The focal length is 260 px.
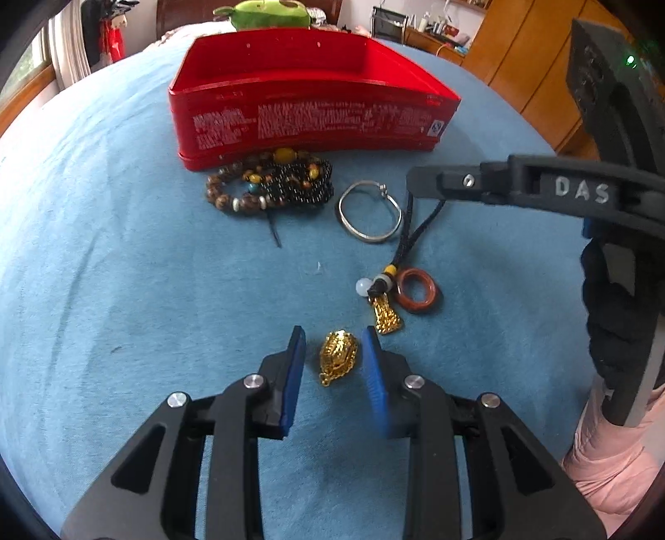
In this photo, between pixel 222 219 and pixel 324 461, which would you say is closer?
pixel 324 461

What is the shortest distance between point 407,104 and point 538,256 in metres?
0.204

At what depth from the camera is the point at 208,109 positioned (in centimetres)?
12.2

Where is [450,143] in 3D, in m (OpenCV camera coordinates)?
(0.141, -0.156, 0.255)

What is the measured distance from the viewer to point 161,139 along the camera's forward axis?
17.0cm

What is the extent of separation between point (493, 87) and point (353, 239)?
209.5 cm

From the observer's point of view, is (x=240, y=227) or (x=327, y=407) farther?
(x=240, y=227)

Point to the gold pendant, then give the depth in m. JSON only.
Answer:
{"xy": [339, 357], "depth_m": 0.124}

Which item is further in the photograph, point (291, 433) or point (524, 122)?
point (524, 122)

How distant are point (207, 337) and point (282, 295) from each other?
4.7 centimetres

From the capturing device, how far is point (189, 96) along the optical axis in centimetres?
10.9

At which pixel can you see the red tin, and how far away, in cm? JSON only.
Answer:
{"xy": [306, 103], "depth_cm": 14.7}

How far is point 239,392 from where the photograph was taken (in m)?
0.070

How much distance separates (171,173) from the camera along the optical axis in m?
0.156

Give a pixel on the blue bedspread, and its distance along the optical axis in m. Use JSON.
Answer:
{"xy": [124, 290], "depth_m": 0.115}

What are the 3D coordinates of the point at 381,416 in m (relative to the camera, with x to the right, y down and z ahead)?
(0.015, 0.045, 0.070)

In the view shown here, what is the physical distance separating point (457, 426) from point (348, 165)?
0.626 ft

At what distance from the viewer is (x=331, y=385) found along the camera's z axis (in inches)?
4.80

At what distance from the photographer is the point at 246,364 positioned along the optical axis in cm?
11.8

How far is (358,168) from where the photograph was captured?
19.5 cm
